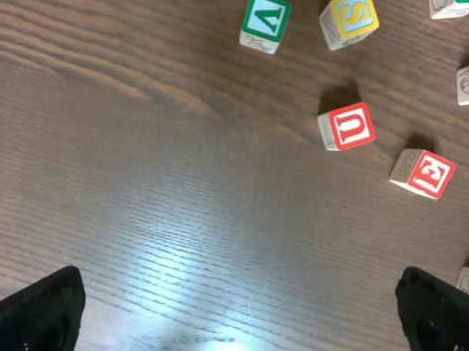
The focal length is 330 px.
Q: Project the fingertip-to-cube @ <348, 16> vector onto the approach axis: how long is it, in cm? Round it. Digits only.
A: 19
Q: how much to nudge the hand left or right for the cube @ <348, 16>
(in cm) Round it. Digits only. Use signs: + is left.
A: -8
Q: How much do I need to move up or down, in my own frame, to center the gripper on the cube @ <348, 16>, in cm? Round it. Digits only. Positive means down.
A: -7
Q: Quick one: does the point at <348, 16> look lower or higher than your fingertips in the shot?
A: higher
